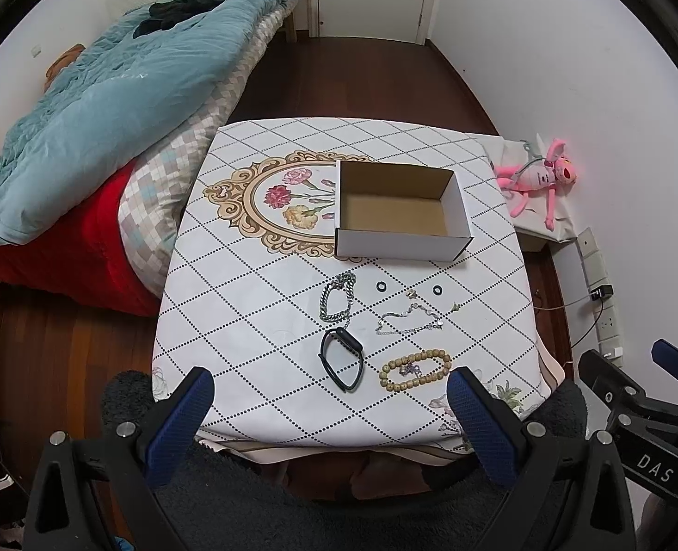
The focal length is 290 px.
I'd like to know the distance between the surface at (116, 145) and the surface at (263, 84).
The distance is about 1.300 meters.

please estimate depth for the surface at (263, 84)
Somewhere near 1.317 meters.

Check whether the surface at (368, 77) lies at a greater depth than the surface at (116, 145).
Yes

How far away does the surface at (478, 486) sit from the point where this was shot?
I'd estimate 0.258 meters.

delta depth the surface at (409, 75) vs the surface at (284, 371)?
Around 1.107 meters deeper.

